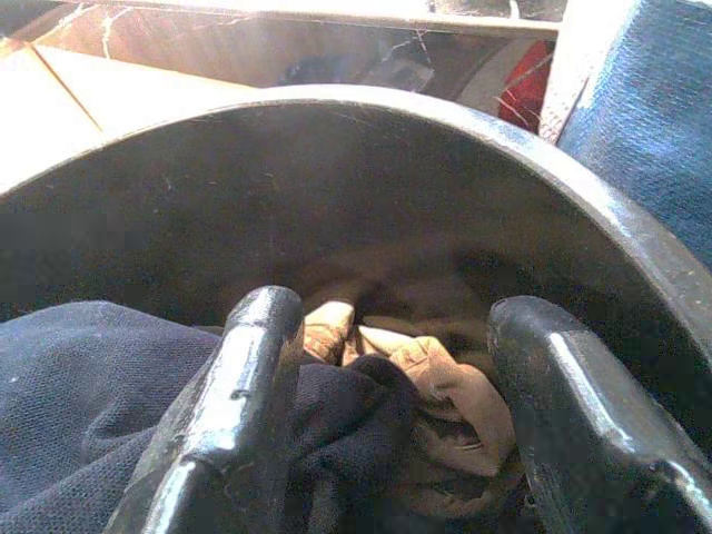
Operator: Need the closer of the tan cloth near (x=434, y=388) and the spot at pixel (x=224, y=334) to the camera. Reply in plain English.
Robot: The spot at pixel (x=224, y=334) is in front.
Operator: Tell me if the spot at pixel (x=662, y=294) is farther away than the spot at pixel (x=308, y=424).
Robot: No
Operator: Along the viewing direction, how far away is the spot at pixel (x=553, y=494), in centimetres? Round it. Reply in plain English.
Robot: The camera is 7 centimeters from the spot at pixel (x=553, y=494).
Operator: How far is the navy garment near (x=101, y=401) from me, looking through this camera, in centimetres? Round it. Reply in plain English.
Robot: Roughly 12 centimeters from the viewpoint.
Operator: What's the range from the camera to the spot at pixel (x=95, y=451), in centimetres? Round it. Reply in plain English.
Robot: About 11 centimeters.
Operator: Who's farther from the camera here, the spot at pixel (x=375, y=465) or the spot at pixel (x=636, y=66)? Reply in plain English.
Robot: The spot at pixel (x=636, y=66) is the farther one.
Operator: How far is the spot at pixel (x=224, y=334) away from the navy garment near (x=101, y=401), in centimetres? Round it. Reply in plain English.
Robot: 7 centimeters or so.
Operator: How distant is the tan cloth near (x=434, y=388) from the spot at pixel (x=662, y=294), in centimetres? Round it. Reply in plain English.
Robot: roughly 14 centimeters
